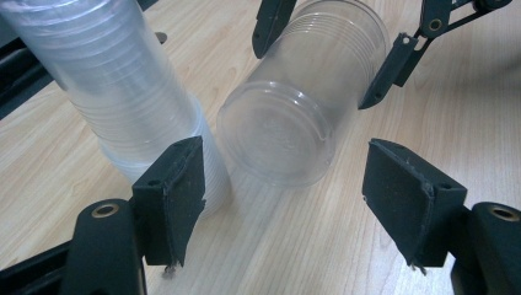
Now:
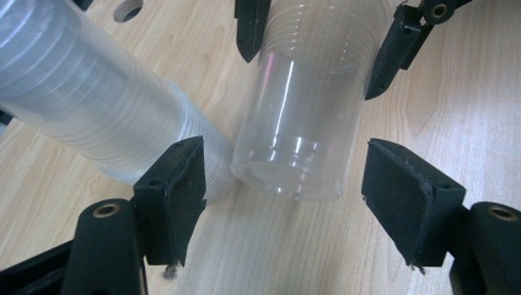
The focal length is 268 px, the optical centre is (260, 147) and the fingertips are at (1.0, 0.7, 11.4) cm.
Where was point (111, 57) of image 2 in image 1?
[154, 54]
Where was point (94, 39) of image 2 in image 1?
[145, 35]
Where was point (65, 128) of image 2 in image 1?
[93, 101]
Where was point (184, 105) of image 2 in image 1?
[199, 114]
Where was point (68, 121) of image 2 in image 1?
[98, 95]
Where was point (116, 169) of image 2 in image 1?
[121, 155]
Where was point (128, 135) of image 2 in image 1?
[143, 125]
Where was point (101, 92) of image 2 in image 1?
[136, 79]
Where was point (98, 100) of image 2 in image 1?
[132, 85]
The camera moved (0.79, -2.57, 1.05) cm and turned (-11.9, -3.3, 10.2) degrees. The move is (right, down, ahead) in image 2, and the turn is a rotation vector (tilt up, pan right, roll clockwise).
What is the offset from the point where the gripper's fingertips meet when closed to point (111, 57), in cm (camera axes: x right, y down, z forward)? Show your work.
In image 1: (154, 54)
Lens distortion: small
Without the rotation = (154, 54) rotated by (11.9, 3.3, -10.2) degrees = (142, 11)
Parallax in y = 11 - 57 = -46 px
Pixels from centre = 11 - 147 = -136 px
Depth = (focal length × move down - pixels from centre × move ahead) / parallax = (268 × (-2.57) - (-136) × 1.05) / (-46) = (-688.76 - (-142.8)) / (-46) = -545.96 / (-46) = 11.9 cm
Right of the camera = (x - centre x) × depth / focal length = (111 - 260) × 11.9 / 268 = -6.6 cm
Down from the camera = (y - centre y) × depth / focal length = (57 - 147) × 11.9 / 268 = -4.0 cm
Offset = (right, down, depth) - fingertips = (-6.6, -4.0, 11.9) - (1.0, 0.7, 11.4) = (-7.6, -4.7, 0.5) cm
Between the fingers? no
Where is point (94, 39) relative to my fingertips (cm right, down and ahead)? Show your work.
In image 1: (145, 35)
Lens distortion: small
Without the rotation = (145, 35) rotated by (11.9, 3.3, -10.2) degrees = (127, -9)
Parallax in y = -9 - 39 = -48 px
Pixels from centre = -9 - 147 = -156 px
Depth = (focal length × move down - pixels from centre × move ahead) / parallax = (268 × (-2.57) - (-156) × 1.05) / (-48) = (-688.76 - (-163.8)) / (-48) = -524.96 / (-48) = 10.9 cm
Right of the camera = (x - centre x) × depth / focal length = (94 - 260) × 10.9 / 268 = -6.8 cm
Down from the camera = (y - centre y) × depth / focal length = (39 - 147) × 10.9 / 268 = -4.4 cm
Offset = (right, down, depth) - fingertips = (-6.8, -4.4, 10.9) - (1.0, 0.7, 11.4) = (-7.8, -5.1, -0.5) cm
Between the fingers? no
